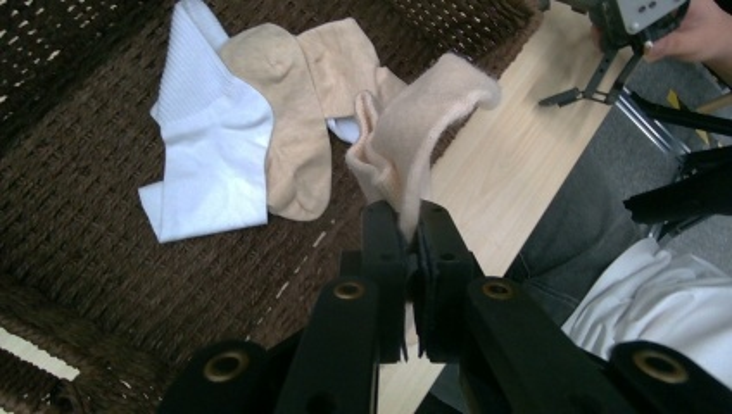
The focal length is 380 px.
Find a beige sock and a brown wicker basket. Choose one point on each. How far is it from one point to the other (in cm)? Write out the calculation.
Beige sock: at (263, 56), depth ~ 30.3 cm
Brown wicker basket: at (118, 299), depth ~ 29.1 cm
Gap in the image plane ~ 22.4 cm
Depth gap = 30.3 - 29.1 = 1.2 cm
Total distance = sqrt(gap in the image plane**2 + depth gap**2) = sqrt(22.4**2 + 1.2**2) = 22.4 cm
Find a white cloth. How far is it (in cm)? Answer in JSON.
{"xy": [211, 114], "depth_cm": 30.0}
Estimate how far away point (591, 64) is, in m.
0.439
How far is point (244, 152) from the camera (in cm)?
30.8
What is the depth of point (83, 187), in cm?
28.9
